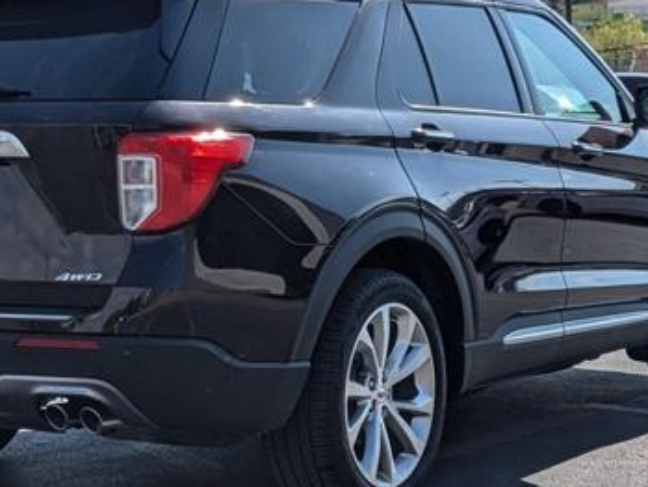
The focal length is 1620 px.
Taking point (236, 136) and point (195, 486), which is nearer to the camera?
point (236, 136)

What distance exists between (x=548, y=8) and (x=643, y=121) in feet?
2.81

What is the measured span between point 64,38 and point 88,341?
100cm

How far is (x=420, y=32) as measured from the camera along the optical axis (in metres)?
6.04

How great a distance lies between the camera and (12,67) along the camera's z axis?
5.11 metres

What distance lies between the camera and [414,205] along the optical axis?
219 inches

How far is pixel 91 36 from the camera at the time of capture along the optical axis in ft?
16.6

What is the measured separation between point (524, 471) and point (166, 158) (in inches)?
91.0

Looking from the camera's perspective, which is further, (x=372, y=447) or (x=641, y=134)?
(x=641, y=134)

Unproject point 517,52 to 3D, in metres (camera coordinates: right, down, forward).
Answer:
(0.78, -0.77, 6.61)

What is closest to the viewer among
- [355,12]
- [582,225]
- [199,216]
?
[199,216]

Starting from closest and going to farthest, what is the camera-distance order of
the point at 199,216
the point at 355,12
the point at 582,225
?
1. the point at 199,216
2. the point at 355,12
3. the point at 582,225

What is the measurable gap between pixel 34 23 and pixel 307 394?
58.2 inches

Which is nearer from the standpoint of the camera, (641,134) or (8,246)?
(8,246)

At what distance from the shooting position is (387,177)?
17.9 ft

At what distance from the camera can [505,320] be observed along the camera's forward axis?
6156 millimetres

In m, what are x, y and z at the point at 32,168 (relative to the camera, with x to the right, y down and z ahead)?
(-0.89, -0.23, 4.89)

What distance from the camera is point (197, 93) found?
16.2 feet

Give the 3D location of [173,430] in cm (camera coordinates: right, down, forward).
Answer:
(-45, 56, 486)

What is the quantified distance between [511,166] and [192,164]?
1824 millimetres

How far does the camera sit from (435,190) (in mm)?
5703

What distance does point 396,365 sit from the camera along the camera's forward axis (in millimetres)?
5626

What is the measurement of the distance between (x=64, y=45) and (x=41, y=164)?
1.45 feet
